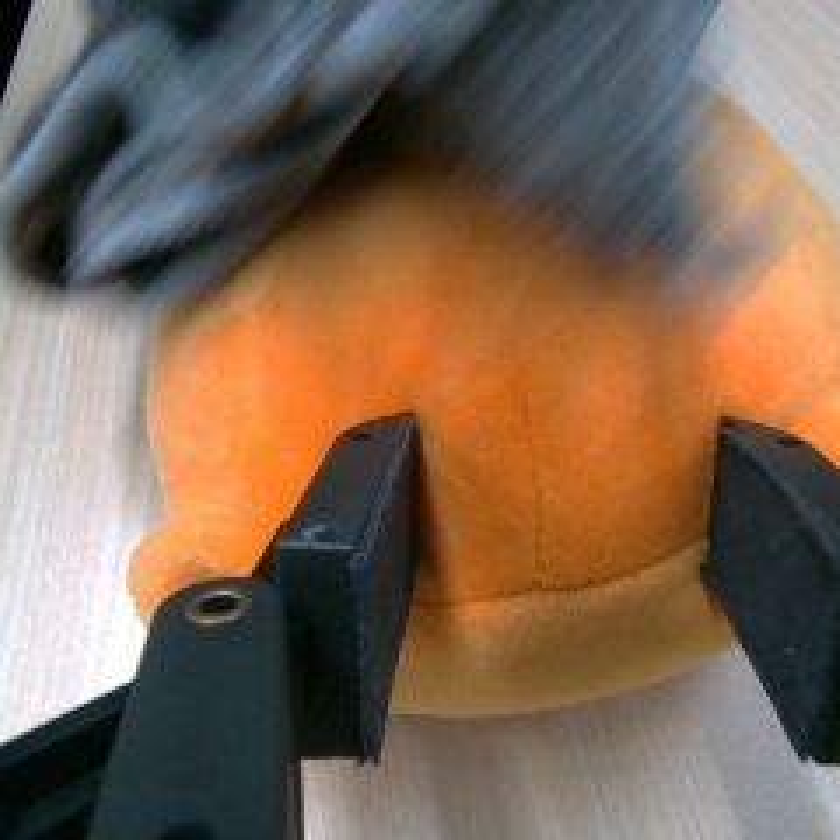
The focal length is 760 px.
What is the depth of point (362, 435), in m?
0.10
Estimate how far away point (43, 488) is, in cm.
17.9
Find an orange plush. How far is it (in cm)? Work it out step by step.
Pixel: (421, 306)
Endpoints: (464, 173), (555, 705)
Apparent span = sqrt((555 - 464)**2 + (705 - 173)**2) = 540 px
Real span ~ 7.4 cm
Depth = focal length * real span / apparent span = 760 * 7.4 / 540 = 10.4 cm
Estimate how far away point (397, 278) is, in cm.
10.2
